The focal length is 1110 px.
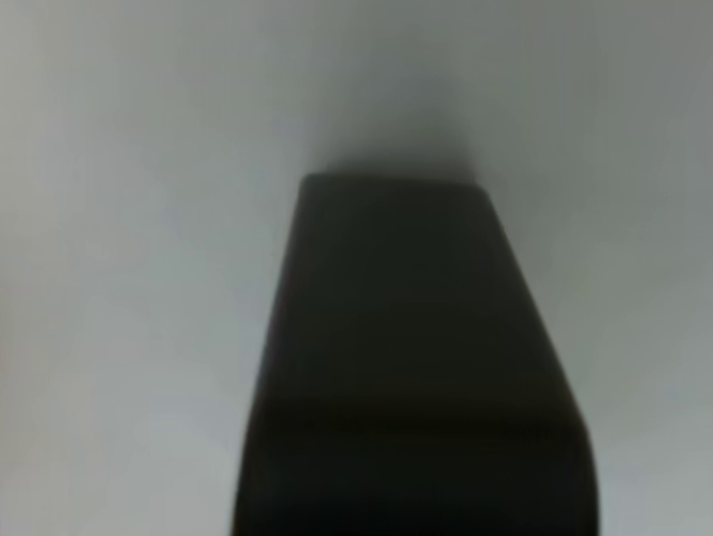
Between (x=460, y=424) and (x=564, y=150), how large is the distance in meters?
0.111

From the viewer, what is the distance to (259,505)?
0.343 ft

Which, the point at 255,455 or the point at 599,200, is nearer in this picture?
the point at 255,455

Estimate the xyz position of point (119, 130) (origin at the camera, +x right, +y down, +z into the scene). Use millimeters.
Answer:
(-43, -25, 202)

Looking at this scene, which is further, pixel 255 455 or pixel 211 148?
pixel 211 148

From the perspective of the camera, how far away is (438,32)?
0.200 metres

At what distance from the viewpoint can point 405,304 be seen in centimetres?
13.6

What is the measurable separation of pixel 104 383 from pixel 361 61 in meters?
0.079

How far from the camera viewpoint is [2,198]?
0.670 ft

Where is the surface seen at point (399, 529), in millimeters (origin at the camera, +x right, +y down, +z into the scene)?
(4, 24, 104)

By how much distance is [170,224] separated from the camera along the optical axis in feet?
0.681

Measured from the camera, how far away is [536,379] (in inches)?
4.60

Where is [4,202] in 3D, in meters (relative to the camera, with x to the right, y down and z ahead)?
(-0.064, -0.012, 0.204)

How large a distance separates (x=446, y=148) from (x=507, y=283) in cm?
6.4

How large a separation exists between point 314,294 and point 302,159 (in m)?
0.072

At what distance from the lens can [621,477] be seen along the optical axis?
22.9 centimetres

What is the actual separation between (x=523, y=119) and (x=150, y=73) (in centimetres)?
6.9

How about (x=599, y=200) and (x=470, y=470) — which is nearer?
(x=470, y=470)

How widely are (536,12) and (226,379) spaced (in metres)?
0.091

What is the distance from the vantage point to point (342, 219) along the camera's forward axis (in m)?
0.173

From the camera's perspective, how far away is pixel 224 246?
0.209 metres
